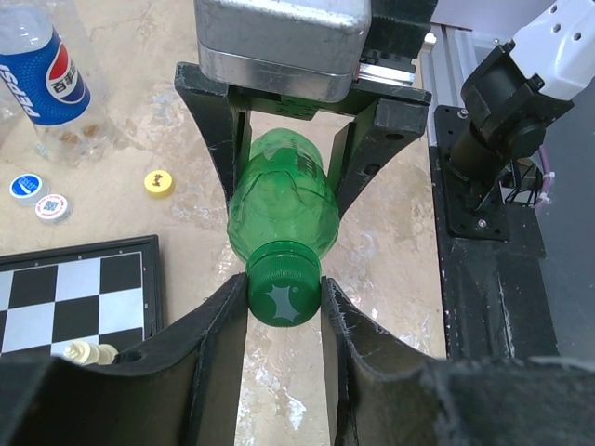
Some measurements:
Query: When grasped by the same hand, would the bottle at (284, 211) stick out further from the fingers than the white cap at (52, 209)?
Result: yes
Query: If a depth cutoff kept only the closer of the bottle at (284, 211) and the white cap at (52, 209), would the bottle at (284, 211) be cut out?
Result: no
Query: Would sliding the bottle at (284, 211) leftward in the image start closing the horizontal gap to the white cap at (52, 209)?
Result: yes
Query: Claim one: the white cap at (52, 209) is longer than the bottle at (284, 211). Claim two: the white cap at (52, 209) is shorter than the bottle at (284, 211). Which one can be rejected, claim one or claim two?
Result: claim one
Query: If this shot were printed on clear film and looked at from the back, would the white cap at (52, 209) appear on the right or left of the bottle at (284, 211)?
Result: right
